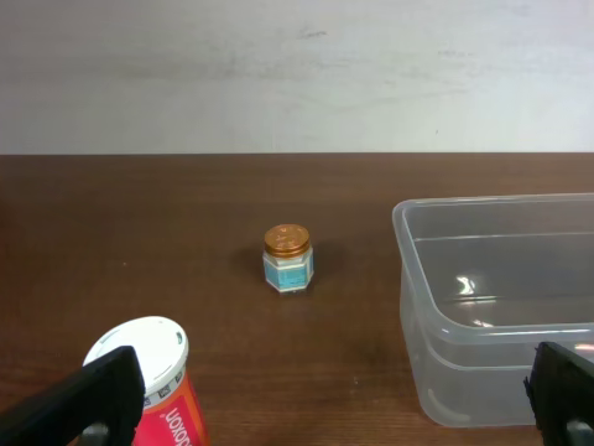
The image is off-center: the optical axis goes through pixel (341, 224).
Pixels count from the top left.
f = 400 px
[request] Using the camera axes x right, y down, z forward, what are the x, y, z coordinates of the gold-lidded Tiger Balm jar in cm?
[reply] (-4.4, 3.1, 34.0)
